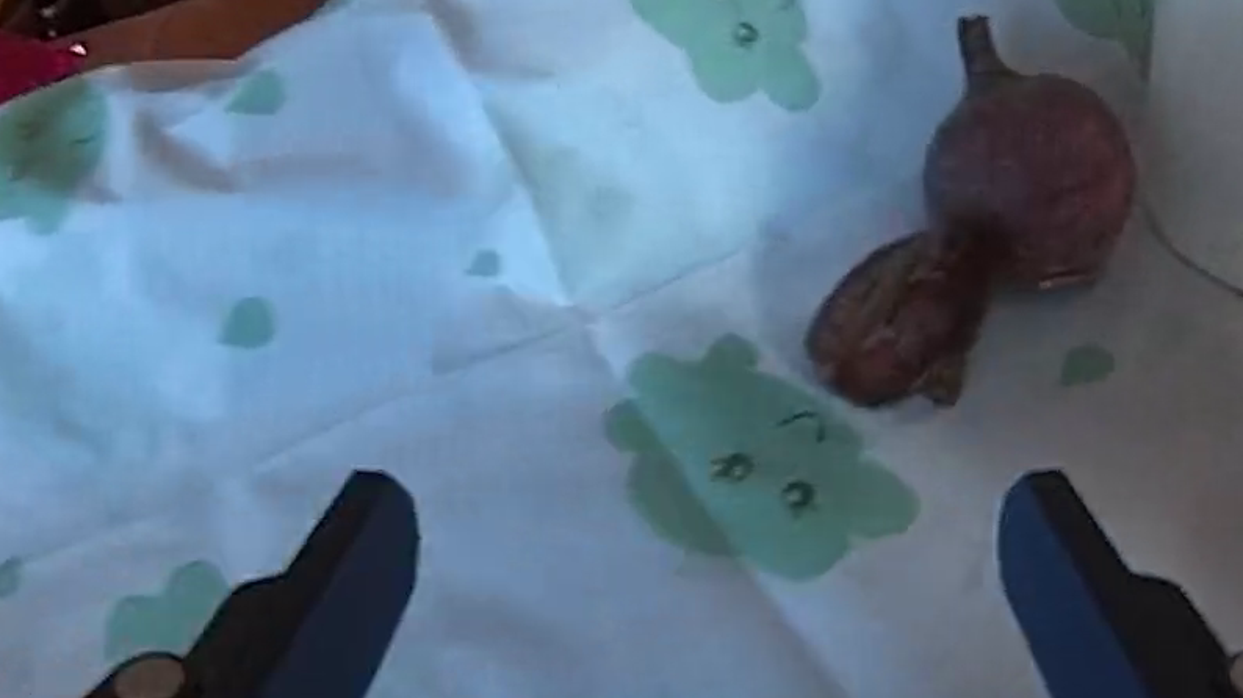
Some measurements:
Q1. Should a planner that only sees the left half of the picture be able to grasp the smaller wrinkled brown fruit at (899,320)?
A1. No.

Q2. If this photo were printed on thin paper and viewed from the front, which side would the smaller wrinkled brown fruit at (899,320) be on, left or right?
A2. Right.

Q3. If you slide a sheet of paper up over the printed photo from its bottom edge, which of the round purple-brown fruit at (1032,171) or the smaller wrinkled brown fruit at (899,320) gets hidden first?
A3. The smaller wrinkled brown fruit.

